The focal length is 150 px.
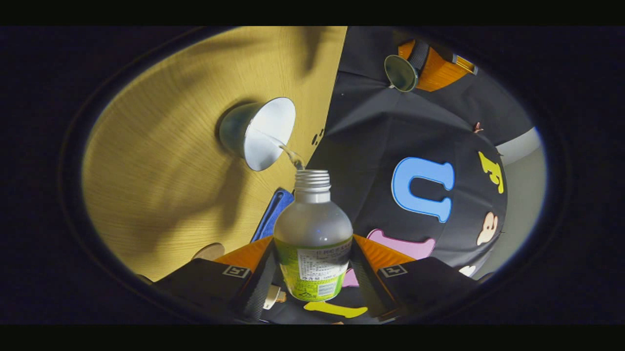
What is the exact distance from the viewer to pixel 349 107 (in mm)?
561

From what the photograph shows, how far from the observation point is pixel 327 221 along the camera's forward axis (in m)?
0.10

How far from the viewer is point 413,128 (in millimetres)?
462

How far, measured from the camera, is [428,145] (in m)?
0.45

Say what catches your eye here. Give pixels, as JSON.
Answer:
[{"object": "water bottle", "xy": [313, 238]}, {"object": "teacup", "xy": [258, 132]}]

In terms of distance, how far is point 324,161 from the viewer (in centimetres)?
56.9

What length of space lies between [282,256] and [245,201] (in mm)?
154

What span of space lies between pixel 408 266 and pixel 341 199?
1.427 feet

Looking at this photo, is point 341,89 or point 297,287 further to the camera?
point 341,89

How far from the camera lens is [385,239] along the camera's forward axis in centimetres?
40.7

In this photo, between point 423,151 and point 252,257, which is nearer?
point 252,257

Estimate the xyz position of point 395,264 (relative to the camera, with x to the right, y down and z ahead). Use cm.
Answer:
(5.9, 6.3, 7.7)

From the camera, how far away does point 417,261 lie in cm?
6.8

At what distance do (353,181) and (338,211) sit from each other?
41.1cm

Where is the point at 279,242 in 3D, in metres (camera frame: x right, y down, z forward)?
(-0.026, 0.049, 0.107)

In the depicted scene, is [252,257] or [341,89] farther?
[341,89]

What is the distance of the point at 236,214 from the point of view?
0.21m

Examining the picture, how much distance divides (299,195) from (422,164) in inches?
20.90
